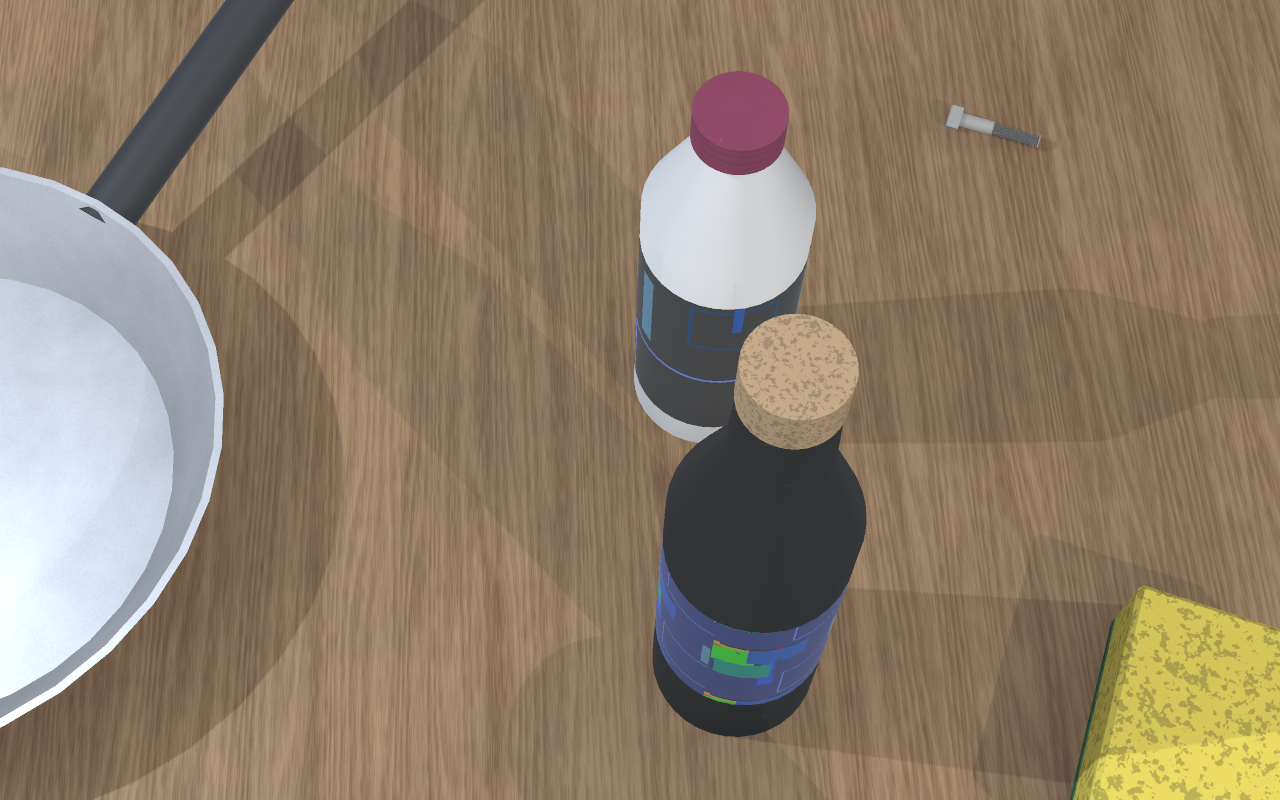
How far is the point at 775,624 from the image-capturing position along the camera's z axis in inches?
20.14

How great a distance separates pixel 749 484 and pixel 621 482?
0.678ft

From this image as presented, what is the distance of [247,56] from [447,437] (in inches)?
6.87

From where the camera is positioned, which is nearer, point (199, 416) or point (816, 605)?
point (816, 605)

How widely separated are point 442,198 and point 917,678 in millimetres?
278

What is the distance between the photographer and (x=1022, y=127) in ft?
2.44

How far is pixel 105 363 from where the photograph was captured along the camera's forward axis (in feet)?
2.23

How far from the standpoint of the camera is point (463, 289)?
702 millimetres

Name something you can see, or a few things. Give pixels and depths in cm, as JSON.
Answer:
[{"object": "bolt", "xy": [988, 127], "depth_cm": 73.5}]

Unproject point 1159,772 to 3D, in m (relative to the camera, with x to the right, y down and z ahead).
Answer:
(0.175, 0.126, 0.579)

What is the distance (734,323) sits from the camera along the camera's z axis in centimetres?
58.7

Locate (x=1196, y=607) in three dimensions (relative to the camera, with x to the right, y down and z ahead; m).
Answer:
(0.197, 0.073, 0.606)

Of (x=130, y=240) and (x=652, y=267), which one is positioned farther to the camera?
(x=130, y=240)

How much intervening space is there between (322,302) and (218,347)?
45 millimetres

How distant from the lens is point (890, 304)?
703 millimetres

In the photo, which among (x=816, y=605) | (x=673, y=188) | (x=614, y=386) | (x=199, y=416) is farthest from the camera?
(x=614, y=386)

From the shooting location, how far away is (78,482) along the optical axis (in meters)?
0.66

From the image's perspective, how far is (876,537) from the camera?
657 millimetres
